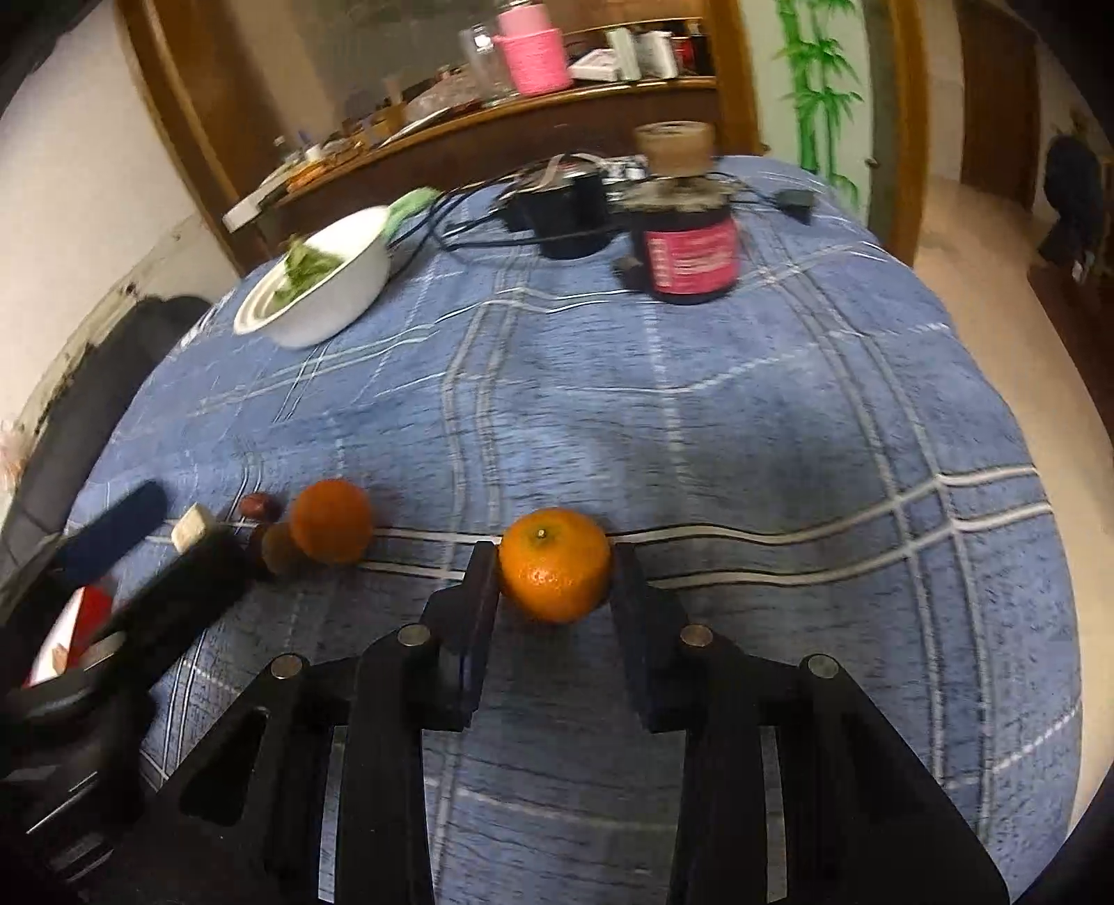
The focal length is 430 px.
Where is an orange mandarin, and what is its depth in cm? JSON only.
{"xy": [555, 564], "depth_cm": 10.5}
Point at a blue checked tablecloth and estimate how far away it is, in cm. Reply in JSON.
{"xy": [697, 431], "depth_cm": 14.7}
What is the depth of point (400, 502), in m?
0.17
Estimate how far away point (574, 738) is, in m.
0.10
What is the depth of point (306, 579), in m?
0.15
